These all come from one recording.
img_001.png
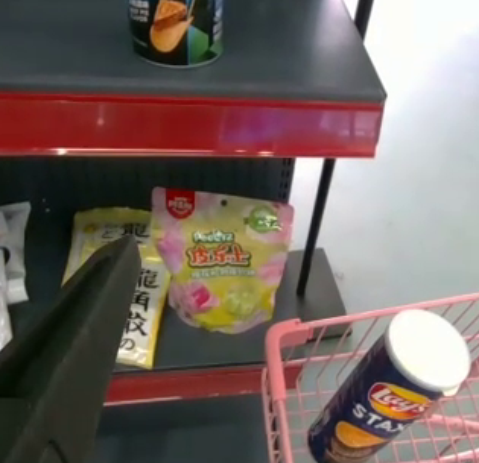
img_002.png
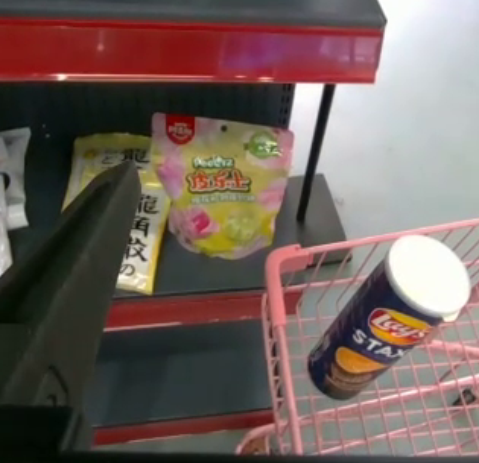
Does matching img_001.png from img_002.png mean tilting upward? yes
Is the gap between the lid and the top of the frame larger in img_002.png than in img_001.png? no
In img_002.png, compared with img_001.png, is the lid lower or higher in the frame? higher
